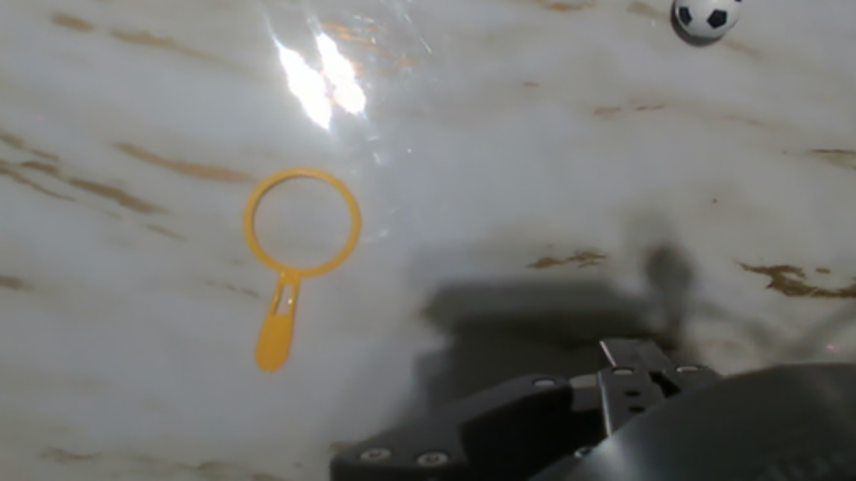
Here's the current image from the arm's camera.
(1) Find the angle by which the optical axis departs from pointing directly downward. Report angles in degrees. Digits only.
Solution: 6
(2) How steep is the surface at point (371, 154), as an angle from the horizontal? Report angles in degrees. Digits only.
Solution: 0
